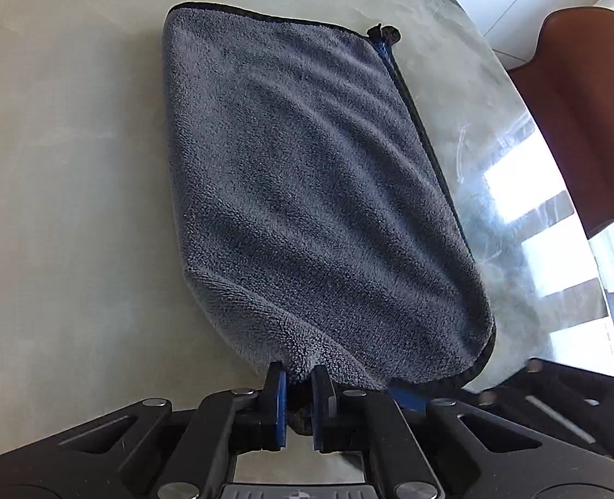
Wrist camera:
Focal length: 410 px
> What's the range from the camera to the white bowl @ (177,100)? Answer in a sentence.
No white bowl in view, so I can't say.
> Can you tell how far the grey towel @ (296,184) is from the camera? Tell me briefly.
Depth: 23.3 centimeters.
